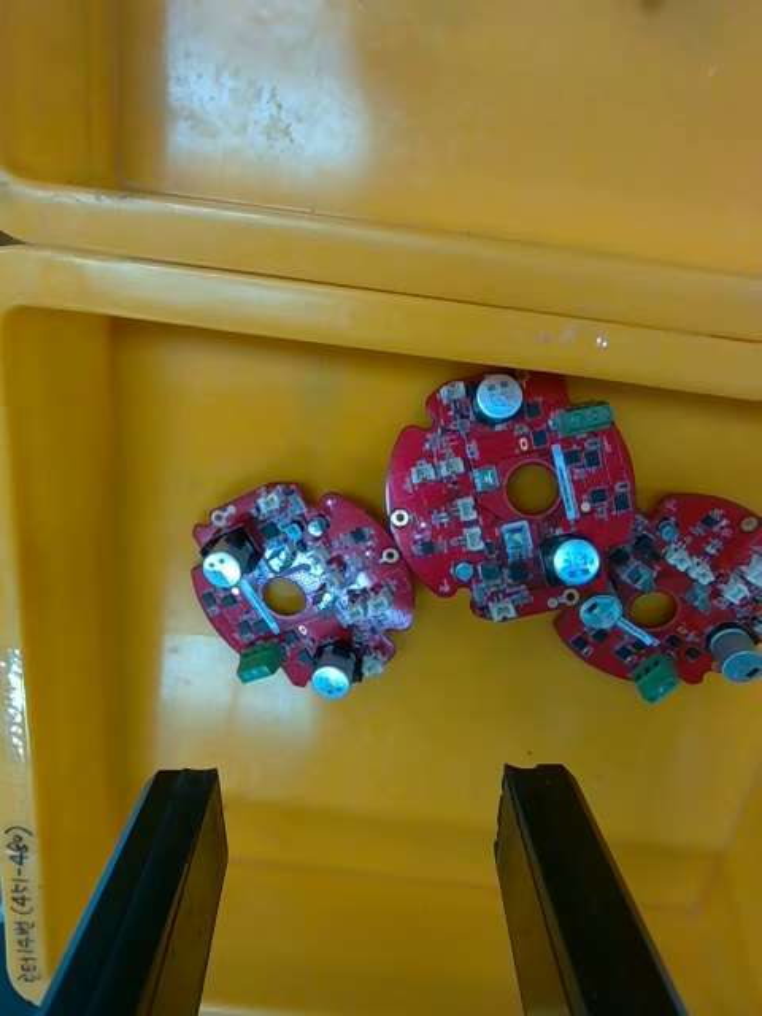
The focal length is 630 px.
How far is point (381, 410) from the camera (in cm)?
23.7
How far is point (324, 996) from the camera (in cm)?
27.6
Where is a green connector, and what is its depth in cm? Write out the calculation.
Location: (658, 675)
Edges: (638, 690), (673, 664)
Span in pixels = sqrt((673 - 638)^2 + (690 - 664)^2) = 44 px
Real span ≈ 1.9 cm
Depth = focal length * real span / span in pixels = 630 * 1.9 / 44 = 27.2 cm
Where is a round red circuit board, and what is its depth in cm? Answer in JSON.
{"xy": [710, 562], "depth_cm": 24.0}
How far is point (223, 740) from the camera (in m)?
0.29
